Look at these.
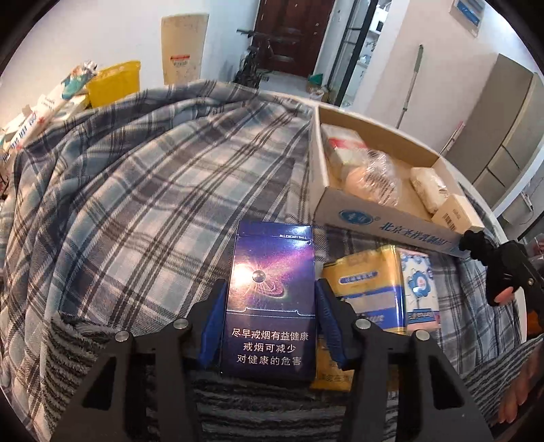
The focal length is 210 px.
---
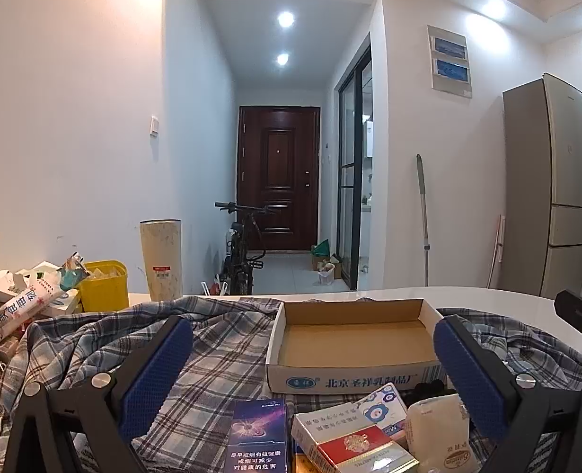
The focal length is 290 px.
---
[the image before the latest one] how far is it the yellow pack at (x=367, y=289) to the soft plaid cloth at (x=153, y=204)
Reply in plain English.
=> It comes to 0.181 m.
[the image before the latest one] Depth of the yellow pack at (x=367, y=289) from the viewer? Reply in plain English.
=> Roughly 0.125 m from the viewpoint.
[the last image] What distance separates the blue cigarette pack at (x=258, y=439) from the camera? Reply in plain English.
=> Roughly 0.196 m from the viewpoint.
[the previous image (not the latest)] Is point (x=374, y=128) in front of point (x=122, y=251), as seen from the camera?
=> No.
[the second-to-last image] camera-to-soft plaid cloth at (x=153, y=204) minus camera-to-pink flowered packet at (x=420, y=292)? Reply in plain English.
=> The soft plaid cloth at (x=153, y=204) sits 0.031 m further back.
